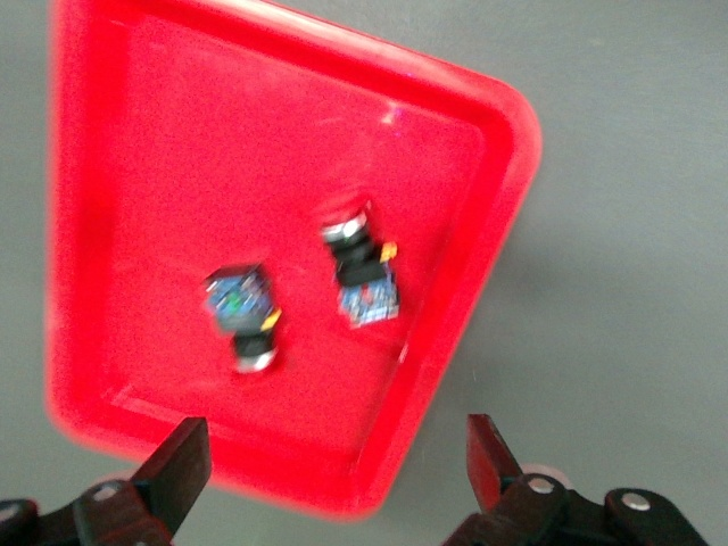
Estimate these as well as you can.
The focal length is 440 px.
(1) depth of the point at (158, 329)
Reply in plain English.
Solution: About 32.7 cm.
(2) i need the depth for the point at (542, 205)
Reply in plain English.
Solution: 27.0 cm from the camera.
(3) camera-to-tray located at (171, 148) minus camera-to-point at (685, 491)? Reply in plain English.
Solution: Roughly -6.6 cm.
